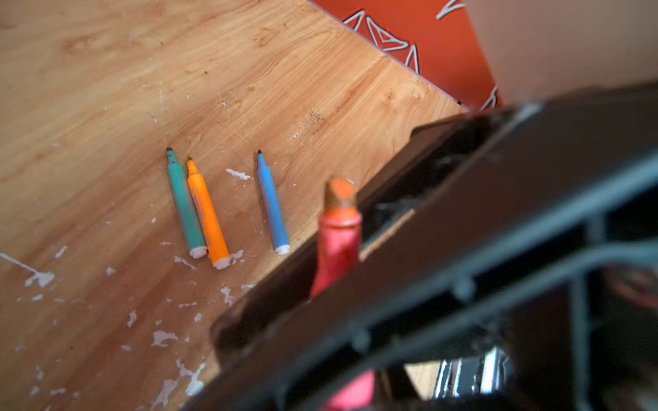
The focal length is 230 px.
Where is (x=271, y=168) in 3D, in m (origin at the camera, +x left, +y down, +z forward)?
(0.078, -0.034, 0.286)

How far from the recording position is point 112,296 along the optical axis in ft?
0.641

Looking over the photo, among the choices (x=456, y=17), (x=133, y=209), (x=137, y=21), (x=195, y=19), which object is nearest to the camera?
(x=133, y=209)

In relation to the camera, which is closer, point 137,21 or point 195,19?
point 137,21

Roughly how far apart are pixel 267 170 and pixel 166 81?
0.602 feet

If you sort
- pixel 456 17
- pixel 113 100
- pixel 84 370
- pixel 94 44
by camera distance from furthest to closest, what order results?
pixel 456 17 → pixel 94 44 → pixel 113 100 → pixel 84 370

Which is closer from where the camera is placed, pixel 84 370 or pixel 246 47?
pixel 84 370

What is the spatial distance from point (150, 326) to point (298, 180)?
189mm

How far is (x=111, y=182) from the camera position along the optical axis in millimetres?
232

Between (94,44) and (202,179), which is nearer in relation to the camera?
(202,179)

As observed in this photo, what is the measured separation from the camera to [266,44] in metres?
0.382

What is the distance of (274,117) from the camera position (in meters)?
0.321

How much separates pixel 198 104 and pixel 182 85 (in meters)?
0.037

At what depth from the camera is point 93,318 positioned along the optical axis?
0.187 metres

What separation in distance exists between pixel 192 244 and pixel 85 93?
0.724 ft

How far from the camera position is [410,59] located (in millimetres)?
527

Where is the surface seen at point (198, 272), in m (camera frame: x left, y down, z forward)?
(0.130, 0.067, 0.219)

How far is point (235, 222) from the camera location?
0.248 meters

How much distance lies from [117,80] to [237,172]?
0.609 ft

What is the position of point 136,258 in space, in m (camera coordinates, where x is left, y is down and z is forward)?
(0.182, 0.052, 0.211)

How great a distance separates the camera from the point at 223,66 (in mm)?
337

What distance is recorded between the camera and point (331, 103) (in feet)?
1.187

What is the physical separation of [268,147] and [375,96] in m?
0.212
